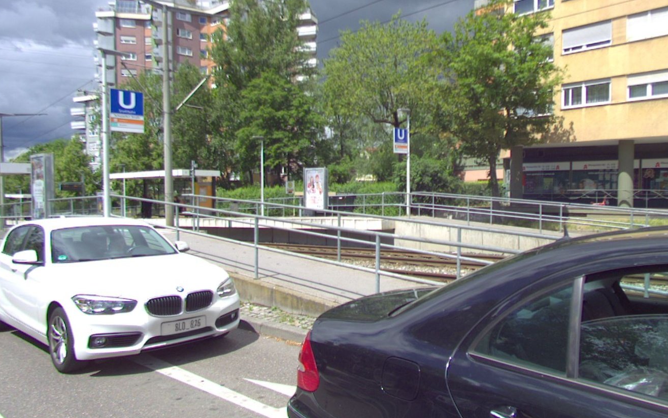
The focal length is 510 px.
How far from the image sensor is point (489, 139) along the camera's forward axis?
23.8 m

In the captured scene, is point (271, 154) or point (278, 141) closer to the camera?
point (271, 154)

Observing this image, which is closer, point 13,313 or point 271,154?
point 13,313

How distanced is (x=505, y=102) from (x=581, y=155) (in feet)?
27.9

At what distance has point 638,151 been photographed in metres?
26.3

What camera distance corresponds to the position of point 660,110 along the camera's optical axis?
72.5 ft

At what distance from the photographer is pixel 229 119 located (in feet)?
181

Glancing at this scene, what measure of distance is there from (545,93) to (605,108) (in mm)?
3790

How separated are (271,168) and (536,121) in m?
30.3

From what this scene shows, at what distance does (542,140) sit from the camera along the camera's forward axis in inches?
922

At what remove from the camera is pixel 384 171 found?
53.2m

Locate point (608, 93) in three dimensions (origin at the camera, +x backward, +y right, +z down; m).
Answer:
(-28.88, 16.32, -6.67)

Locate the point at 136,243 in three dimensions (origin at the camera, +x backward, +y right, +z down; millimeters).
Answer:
(-7083, -2647, 452)

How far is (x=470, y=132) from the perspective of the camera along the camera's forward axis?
24190 millimetres

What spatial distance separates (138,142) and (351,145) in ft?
80.2

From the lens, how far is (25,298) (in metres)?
5.61

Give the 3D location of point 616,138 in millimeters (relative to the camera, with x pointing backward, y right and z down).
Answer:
(-23745, 13852, -3323)

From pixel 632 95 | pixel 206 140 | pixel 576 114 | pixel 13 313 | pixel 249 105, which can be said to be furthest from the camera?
pixel 206 140

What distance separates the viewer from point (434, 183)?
29908 mm

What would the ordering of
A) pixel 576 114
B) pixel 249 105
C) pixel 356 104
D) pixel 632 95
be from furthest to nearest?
pixel 249 105
pixel 356 104
pixel 576 114
pixel 632 95

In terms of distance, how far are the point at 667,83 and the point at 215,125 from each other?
143 ft

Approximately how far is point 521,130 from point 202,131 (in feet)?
118
